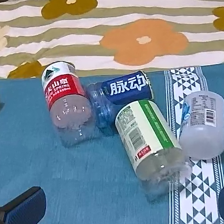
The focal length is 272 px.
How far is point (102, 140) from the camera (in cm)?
38.2
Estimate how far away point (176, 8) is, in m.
1.016
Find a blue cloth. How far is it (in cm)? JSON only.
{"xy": [90, 192], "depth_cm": 33.0}
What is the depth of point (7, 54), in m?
0.929
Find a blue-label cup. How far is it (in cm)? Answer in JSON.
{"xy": [122, 95], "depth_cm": 36.1}
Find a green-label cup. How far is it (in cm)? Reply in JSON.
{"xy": [149, 138], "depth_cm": 30.1}
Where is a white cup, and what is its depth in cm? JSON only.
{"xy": [204, 124], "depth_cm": 31.3}
